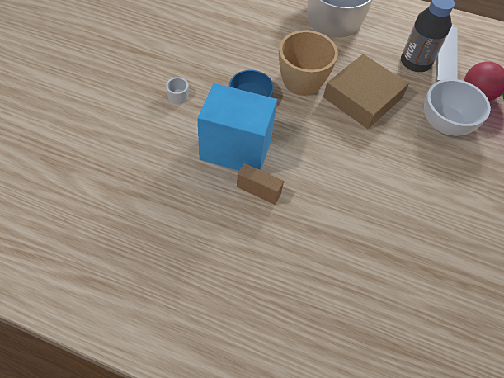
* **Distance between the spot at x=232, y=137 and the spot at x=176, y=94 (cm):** 14 centimetres
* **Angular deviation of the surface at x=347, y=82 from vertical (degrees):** 90 degrees
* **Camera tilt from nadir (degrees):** 31 degrees
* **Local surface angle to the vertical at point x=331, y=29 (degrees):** 9 degrees
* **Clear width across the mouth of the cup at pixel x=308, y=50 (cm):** 7 centimetres
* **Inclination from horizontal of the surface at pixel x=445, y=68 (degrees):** 0 degrees
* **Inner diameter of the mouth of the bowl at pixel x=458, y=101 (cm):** 8 centimetres
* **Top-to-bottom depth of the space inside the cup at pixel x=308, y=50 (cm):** 6 centimetres
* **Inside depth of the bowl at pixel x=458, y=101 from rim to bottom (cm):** 4 centimetres
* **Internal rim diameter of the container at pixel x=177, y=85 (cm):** 3 centimetres
